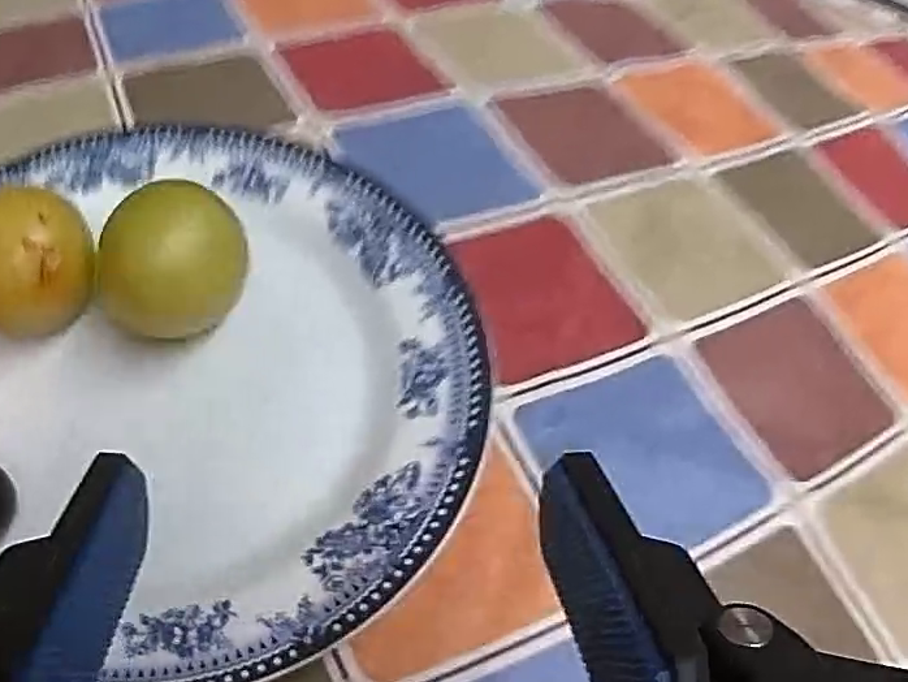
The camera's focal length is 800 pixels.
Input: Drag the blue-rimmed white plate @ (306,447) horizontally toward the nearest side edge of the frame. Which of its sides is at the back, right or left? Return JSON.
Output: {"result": "right"}
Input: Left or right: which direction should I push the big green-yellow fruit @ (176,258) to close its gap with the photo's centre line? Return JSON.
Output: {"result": "right"}
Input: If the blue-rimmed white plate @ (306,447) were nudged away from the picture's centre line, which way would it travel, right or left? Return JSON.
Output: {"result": "left"}
